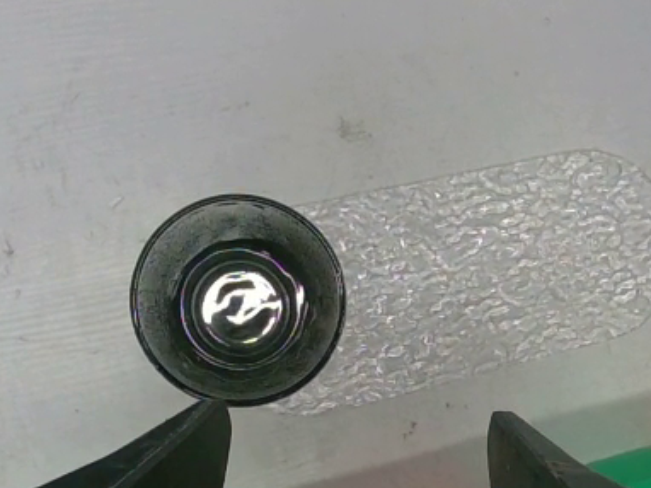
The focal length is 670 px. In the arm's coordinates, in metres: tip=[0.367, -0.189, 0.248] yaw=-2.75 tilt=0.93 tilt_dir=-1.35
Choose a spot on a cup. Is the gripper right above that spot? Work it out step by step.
Cup: pixel (237, 296)
Spot straight below the gripper: (301, 393)
Gap right in the picture ≈ -0.024 m
Gap up in the picture ≈ 0.044 m
Picture right, in the arm's axes = (cos(yaw), sin(yaw)) = (cos(-2.75), sin(-2.75)) = (-0.924, -0.382)
Picture up, in the arm's axes = (-sin(yaw), cos(yaw)) = (0.382, -0.924)
Move = gap right * picture right + gap up * picture up = -0.024 * (-0.924, -0.382) + 0.044 * (0.382, -0.924) = (0.039, -0.031) m
Target = tip + move = (0.367, -0.189) + (0.039, -0.031) = (0.406, -0.220) m
Length of the move = sqrt(0.039^2 + (-0.031)^2) = 0.050 m
Lined up (within 0.02 m)? 0.050 >= 0.02, so no
